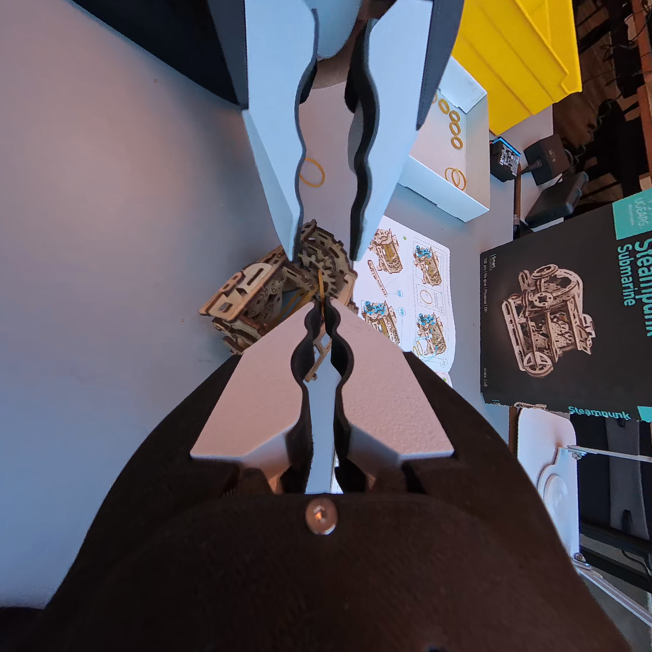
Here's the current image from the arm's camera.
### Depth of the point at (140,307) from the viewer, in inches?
7

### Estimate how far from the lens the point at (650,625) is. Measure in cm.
26

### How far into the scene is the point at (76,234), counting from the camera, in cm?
16

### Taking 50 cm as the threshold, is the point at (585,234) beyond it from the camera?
Nope

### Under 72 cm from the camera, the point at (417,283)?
Yep

